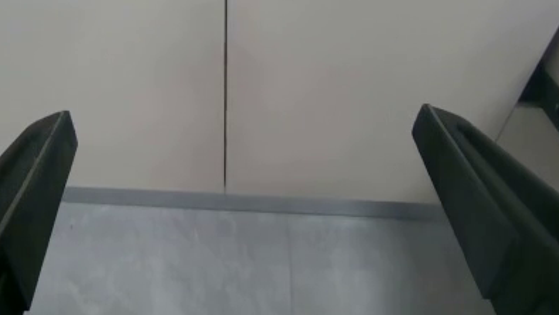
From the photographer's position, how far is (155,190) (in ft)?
2.967

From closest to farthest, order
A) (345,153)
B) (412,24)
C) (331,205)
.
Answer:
(412,24) < (345,153) < (331,205)

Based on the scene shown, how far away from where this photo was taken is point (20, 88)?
63.5cm

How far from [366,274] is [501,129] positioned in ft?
1.113

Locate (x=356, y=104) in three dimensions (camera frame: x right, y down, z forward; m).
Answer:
(0.110, -0.078, 0.687)

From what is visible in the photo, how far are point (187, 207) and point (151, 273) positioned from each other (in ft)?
0.546

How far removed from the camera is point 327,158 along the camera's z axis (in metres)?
0.773

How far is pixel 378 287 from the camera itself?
0.860m

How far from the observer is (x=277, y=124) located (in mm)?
714

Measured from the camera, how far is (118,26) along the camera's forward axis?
0.570m

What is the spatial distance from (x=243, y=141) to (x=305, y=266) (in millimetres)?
289

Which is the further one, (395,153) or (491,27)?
(395,153)

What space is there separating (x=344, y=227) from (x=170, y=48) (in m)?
0.531

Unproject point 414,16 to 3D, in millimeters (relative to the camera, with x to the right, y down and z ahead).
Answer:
(164, -173, 584)

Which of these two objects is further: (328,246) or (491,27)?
(328,246)

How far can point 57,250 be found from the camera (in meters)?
0.845

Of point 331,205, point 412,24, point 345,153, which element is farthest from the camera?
point 331,205

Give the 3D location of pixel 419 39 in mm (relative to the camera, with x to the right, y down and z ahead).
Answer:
(175, -151, 609)

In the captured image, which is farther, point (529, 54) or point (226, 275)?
point (226, 275)

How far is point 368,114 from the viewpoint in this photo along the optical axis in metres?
0.702

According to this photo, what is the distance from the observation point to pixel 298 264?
2.892ft

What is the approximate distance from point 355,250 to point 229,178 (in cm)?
29.3

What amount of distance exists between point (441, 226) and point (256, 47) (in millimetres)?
582
